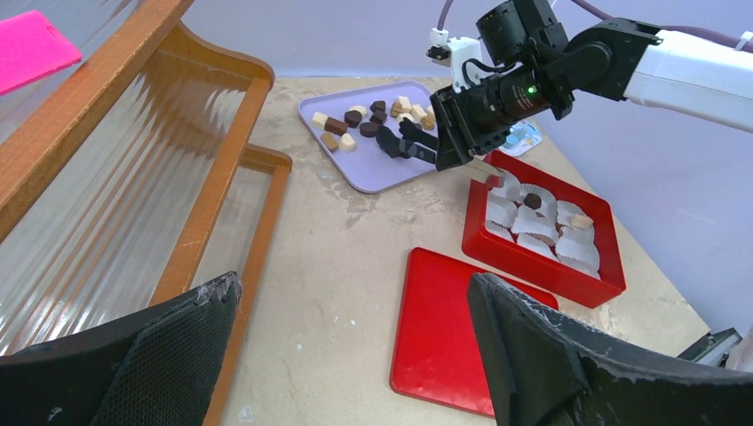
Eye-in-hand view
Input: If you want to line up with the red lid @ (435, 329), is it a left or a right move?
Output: right
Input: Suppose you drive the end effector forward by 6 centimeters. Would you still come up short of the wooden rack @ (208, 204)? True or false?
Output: true
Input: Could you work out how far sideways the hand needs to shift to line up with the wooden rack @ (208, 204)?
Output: left by 14.0 centimeters
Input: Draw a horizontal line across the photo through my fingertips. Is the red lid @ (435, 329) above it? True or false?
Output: false
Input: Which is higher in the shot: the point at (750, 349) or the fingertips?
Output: the fingertips
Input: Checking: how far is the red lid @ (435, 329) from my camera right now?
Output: 49.2 centimeters
